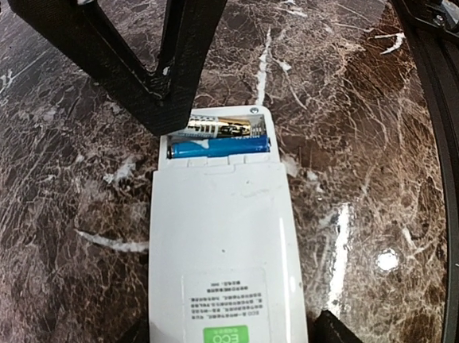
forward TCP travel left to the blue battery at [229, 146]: 5 centimetres
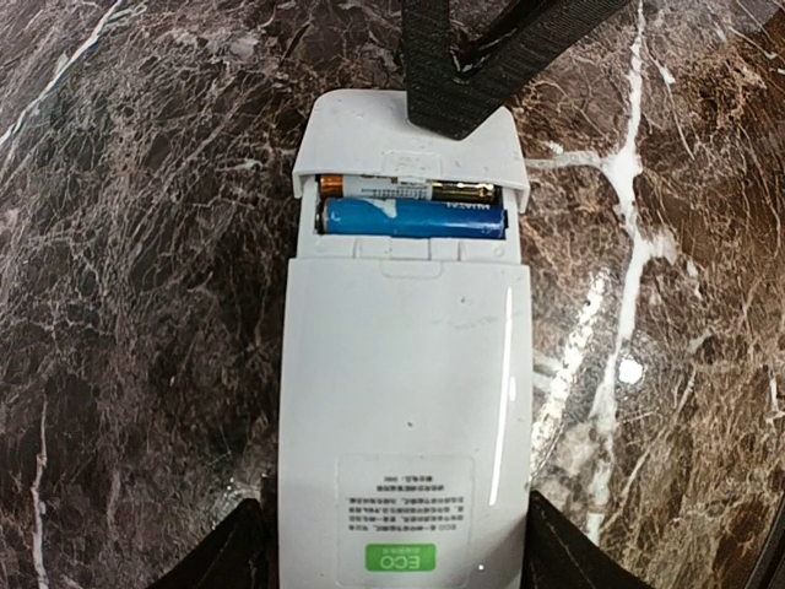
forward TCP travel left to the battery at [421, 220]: 3 centimetres
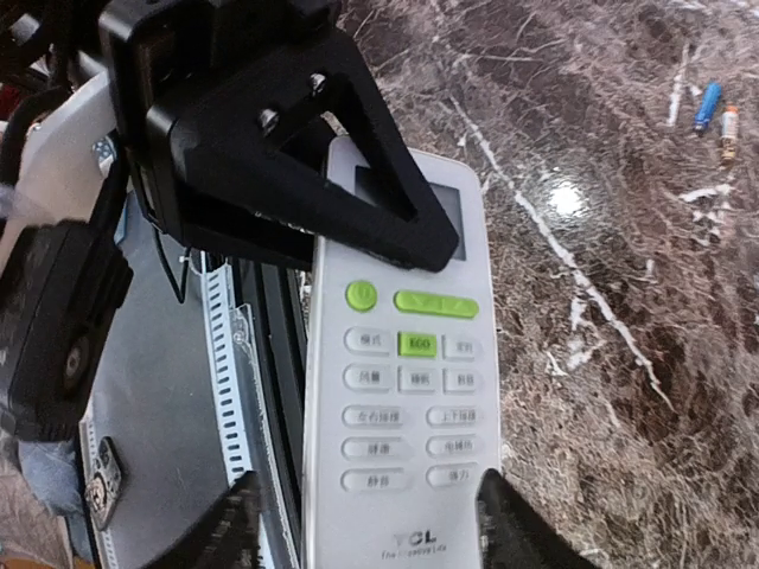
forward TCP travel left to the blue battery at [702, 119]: 16 centimetres
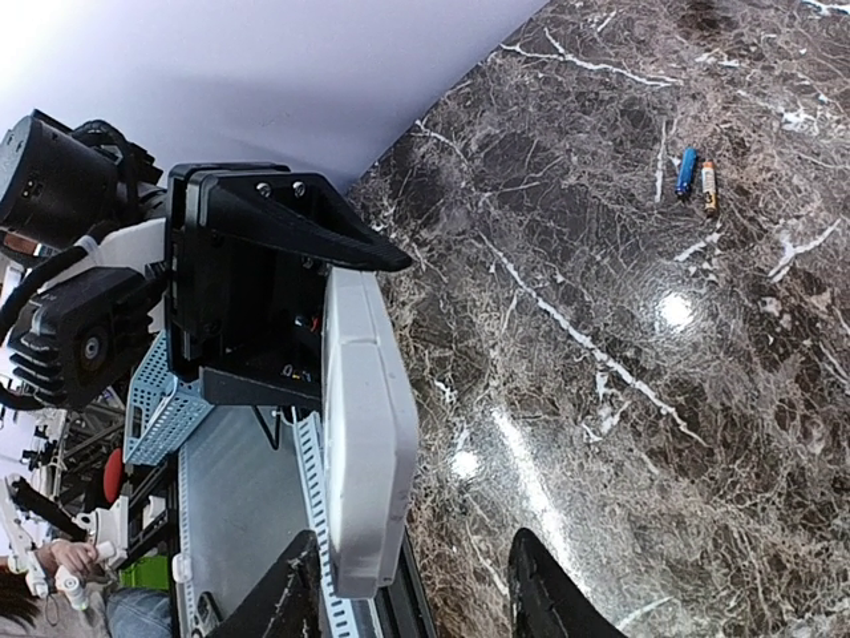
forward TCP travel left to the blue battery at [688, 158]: 26 centimetres
